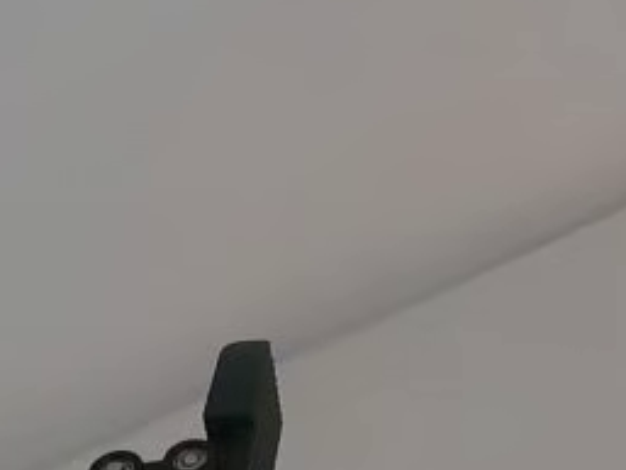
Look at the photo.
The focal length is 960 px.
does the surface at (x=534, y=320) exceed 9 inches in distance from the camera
yes
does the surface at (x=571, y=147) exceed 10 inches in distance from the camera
yes
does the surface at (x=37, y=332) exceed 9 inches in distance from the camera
yes
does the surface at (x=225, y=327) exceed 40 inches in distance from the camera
no
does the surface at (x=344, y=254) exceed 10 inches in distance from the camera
yes
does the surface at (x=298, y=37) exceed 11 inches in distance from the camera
yes
